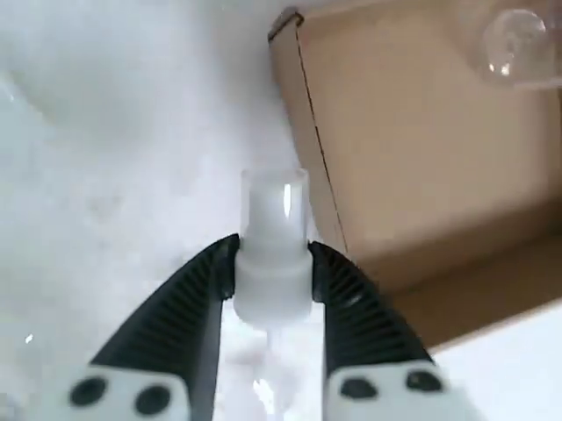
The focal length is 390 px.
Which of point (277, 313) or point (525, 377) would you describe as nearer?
point (277, 313)

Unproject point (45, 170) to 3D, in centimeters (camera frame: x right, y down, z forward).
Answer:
(-11.2, -1.8, 18.2)

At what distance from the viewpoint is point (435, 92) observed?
21.7cm

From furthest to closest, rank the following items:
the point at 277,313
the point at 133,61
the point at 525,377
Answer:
the point at 525,377 > the point at 133,61 > the point at 277,313

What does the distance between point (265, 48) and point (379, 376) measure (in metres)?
0.159

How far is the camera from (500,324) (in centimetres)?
21.0

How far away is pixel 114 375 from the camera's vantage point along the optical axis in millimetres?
77

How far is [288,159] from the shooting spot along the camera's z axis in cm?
20.6

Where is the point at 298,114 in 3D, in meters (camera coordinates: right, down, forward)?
(0.004, -0.046, 0.191)

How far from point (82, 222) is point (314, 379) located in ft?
0.523

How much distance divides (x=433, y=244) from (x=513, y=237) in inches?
2.34

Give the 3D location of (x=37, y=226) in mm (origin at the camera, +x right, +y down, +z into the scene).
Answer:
(-120, 8, 190)

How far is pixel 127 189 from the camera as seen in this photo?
0.629 ft

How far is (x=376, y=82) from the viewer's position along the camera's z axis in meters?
0.208

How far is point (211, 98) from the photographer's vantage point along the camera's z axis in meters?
0.189

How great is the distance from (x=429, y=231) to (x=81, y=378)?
201mm

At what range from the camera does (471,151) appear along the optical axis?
0.749ft

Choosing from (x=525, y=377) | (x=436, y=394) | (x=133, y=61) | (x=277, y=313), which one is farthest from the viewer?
(x=525, y=377)

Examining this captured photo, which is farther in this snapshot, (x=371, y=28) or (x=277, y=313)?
(x=371, y=28)

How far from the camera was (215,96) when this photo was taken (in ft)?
0.621

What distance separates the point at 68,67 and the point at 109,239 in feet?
0.264

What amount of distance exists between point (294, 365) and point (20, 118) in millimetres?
191

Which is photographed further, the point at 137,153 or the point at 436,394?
the point at 137,153
